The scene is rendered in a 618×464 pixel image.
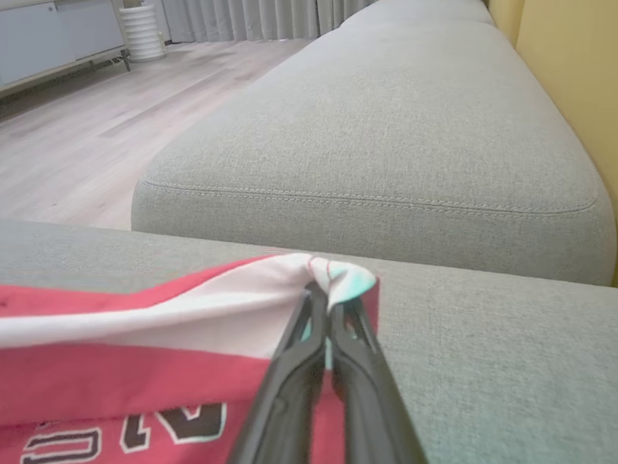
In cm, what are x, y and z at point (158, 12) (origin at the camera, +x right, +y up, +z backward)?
(-136.7, 199.3, -358.8)

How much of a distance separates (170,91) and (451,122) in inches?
82.97

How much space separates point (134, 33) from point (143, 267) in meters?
3.316

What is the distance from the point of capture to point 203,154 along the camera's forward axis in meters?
0.460

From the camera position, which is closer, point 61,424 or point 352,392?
point 352,392

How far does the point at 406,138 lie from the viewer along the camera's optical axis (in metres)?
0.423

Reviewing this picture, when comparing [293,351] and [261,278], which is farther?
[261,278]

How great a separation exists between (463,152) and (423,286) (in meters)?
0.237

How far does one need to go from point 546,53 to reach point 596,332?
31.03 inches

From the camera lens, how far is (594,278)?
13.39 inches

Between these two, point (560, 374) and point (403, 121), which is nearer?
point (560, 374)

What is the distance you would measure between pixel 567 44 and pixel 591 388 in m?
0.698

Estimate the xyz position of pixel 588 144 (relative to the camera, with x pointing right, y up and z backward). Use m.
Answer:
(0.362, 0.113, -0.473)

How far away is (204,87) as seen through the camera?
87.13 inches

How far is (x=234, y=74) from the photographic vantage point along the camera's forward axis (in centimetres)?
242.2

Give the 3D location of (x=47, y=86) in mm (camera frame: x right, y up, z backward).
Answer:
(-1755, 976, -2623)

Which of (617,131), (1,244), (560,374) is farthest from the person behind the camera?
(617,131)

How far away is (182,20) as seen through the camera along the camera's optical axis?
3.636 metres

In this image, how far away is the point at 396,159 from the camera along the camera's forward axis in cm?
39.8

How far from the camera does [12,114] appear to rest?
2.138m

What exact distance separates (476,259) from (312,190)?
176 mm

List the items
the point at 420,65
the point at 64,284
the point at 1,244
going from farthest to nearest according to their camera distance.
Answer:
the point at 420,65
the point at 1,244
the point at 64,284

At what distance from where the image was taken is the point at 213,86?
7.307 ft
